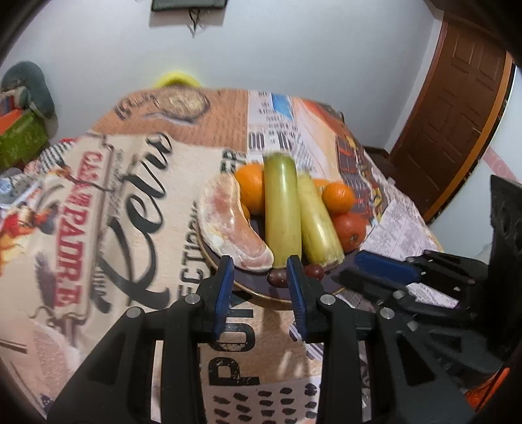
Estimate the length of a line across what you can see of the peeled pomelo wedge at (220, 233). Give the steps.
True size ≈ 4.4 cm
Opposite edges: (204, 241), (247, 220)
Apparent size = √((247 - 204)² + (241 - 220)²) = 48 px
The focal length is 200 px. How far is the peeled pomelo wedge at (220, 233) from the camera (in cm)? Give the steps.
Depth = focal length · true size / apparent size = 200 · 4.4 / 48 = 18.3 cm
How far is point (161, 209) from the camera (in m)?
0.22
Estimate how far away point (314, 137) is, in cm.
39.3
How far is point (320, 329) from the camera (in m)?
0.07
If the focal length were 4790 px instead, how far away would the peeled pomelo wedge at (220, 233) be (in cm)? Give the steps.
Depth = focal length · true size / apparent size = 4790 · 4.4 / 48 = 439.1 cm
